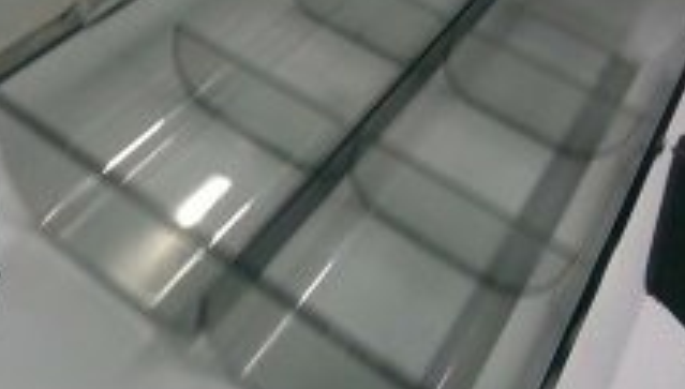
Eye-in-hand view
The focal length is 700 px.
- more distant of the surface at <188, 335> / the surface at <223, 114>: surface at <223, 114>
- distance from camera to the surface at <336, 220> (m): 0.189
- estimated depth of the surface at <188, 374> (m): 0.158
- which nearer the surface at <30, 168> or the surface at <371, 384>: surface at <371, 384>
- dist the surface at <30, 168> to the surface at <188, 374> (m): 0.058
- depth reading for the surface at <65, 59> (m): 0.153
- range the surface at <371, 384> to the surface at <188, 335> (m): 0.056
- the surface at <65, 59> / the surface at <336, 220> distance (m): 0.081
